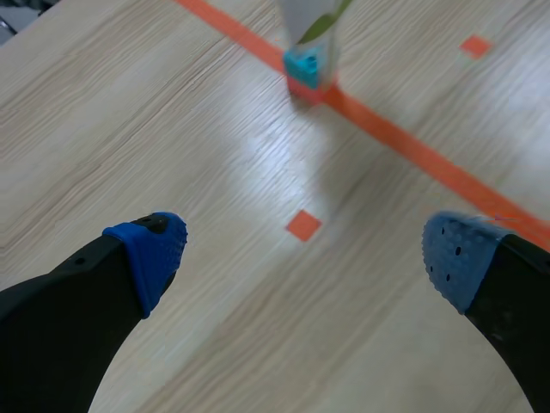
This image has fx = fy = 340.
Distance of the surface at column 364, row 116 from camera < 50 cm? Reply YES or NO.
YES
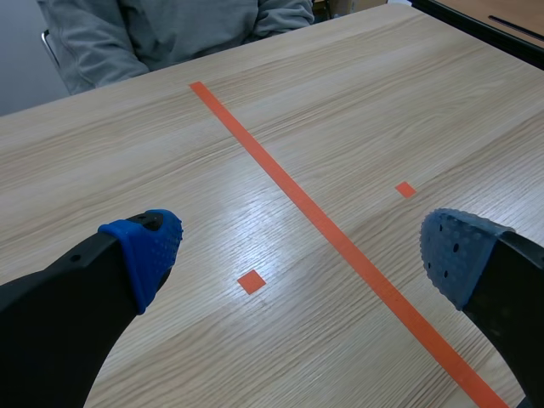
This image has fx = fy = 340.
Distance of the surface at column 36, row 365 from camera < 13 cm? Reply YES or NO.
YES
